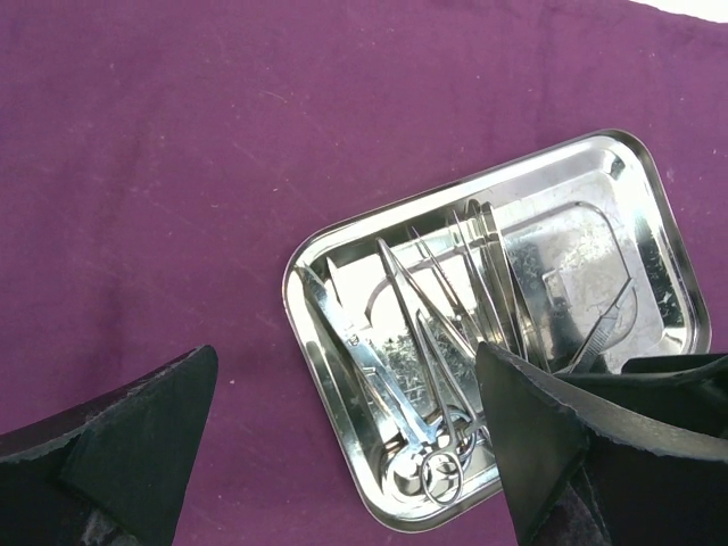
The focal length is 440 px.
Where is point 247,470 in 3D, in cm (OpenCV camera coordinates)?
(-6.1, 9.5, 21.6)

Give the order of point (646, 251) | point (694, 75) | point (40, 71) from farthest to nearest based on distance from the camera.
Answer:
point (694, 75)
point (646, 251)
point (40, 71)

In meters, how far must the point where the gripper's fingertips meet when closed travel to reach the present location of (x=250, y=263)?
0.097

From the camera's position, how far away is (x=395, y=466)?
0.230m

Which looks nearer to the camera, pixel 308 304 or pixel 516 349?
pixel 308 304

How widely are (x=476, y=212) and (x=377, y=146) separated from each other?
6.8 centimetres

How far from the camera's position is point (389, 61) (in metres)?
0.249

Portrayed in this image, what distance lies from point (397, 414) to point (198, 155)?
0.167 metres

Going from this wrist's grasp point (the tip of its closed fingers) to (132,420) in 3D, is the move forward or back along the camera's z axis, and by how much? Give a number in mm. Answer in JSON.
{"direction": "back", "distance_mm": 55}

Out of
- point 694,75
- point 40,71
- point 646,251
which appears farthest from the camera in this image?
point 694,75

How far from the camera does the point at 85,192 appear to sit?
0.206 metres

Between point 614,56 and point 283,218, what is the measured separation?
243mm

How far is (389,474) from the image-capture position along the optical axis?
0.229 m

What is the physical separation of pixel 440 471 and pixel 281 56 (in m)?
0.237

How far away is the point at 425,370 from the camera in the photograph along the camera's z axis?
240 mm

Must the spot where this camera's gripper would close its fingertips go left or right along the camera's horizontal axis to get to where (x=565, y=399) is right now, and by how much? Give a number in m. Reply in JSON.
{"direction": "right", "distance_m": 0.049}

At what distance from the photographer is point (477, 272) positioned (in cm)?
25.3

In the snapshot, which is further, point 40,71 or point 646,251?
point 646,251

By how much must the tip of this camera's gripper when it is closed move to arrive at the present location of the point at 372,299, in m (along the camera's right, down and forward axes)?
(0.009, -0.012, 0.088)

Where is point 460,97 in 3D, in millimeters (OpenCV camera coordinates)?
(52, -105, 259)

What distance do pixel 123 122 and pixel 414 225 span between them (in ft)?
0.508

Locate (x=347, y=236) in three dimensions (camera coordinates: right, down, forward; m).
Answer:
(-0.013, -0.021, 0.235)

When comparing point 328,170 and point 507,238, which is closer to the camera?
point 328,170

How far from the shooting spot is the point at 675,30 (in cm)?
30.3

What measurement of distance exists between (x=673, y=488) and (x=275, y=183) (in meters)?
0.208

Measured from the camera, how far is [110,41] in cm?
21.4

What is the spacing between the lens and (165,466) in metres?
0.108
